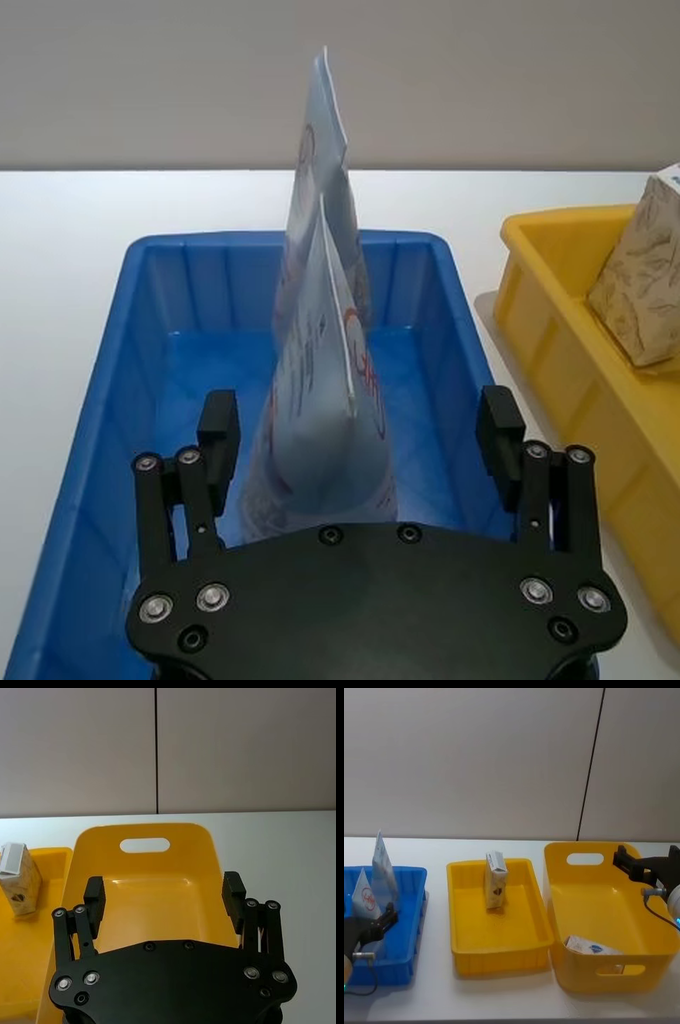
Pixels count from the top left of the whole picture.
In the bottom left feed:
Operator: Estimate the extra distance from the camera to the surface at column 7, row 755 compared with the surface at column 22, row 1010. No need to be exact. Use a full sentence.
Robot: Taking the surface at column 22, row 1010 as the reference, the surface at column 7, row 755 is farther away by 21 centimetres.
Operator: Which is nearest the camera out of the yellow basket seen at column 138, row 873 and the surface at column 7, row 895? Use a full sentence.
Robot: Looking at the yellow basket seen at column 138, row 873 and the surface at column 7, row 895, what sits nearer the lens is the surface at column 7, row 895.
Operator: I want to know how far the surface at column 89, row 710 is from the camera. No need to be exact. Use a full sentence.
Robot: Relative to the camera, the surface at column 89, row 710 sits at a depth of 45 centimetres.
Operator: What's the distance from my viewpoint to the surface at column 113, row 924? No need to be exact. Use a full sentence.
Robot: The z-distance from the camera to the surface at column 113, row 924 is 45 centimetres.
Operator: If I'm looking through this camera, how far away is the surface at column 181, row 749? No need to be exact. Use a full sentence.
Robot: The surface at column 181, row 749 has a depth from the camera of 51 centimetres.
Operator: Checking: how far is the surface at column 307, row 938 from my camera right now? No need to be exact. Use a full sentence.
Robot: In this image, the depth of the surface at column 307, row 938 is roughly 46 centimetres.
